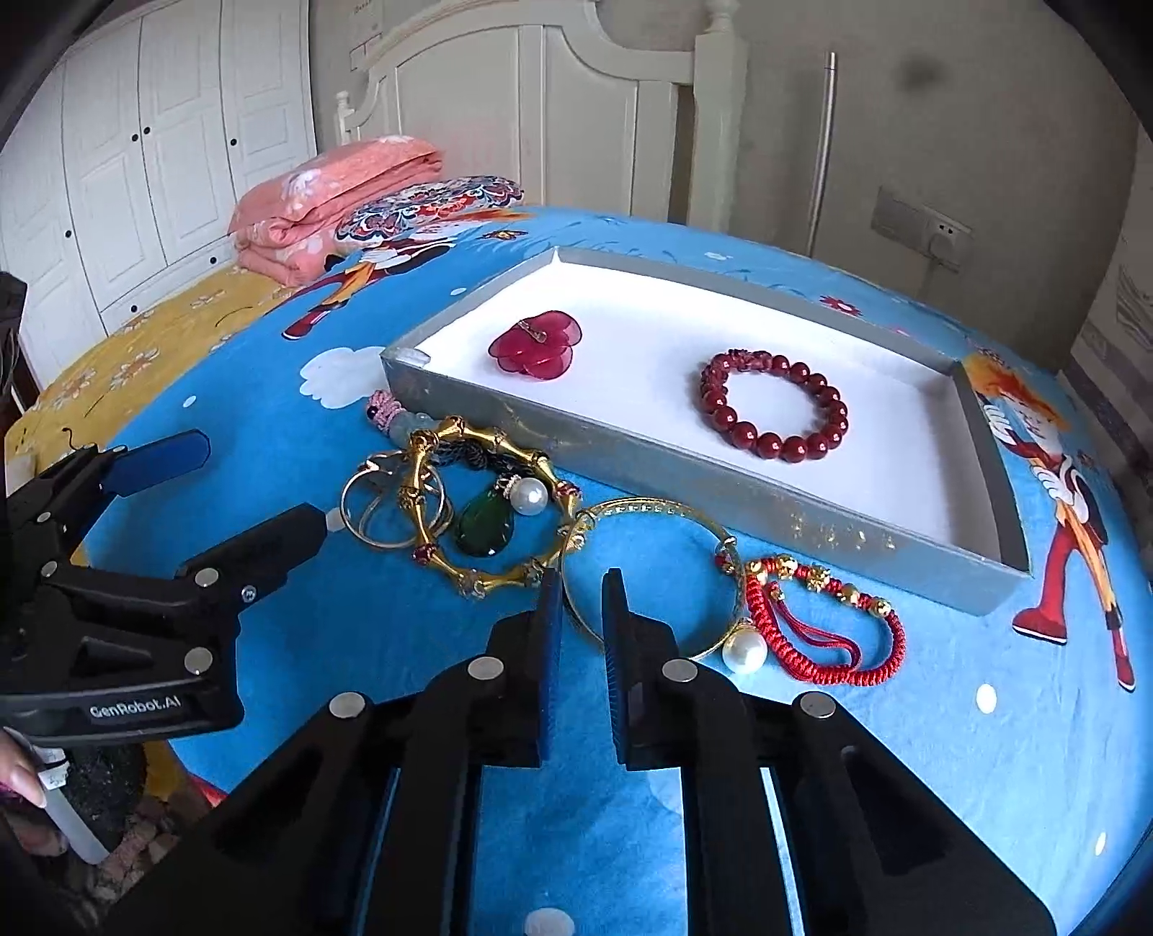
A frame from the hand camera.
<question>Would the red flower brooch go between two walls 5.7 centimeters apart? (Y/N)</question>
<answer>Y.</answer>
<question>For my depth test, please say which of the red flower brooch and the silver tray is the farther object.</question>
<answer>The red flower brooch.</answer>
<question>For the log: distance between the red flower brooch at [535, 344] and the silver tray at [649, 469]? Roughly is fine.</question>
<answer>9 centimeters.</answer>
